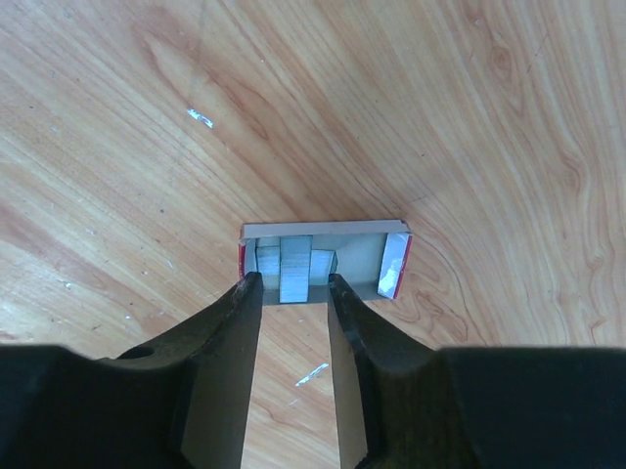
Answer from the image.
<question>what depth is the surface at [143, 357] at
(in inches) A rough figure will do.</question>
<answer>3</answer>
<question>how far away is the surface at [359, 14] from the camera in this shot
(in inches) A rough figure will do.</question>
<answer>4</answer>
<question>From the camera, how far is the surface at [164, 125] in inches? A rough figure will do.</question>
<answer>5</answer>
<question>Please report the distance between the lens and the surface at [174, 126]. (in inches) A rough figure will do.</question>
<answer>5</answer>
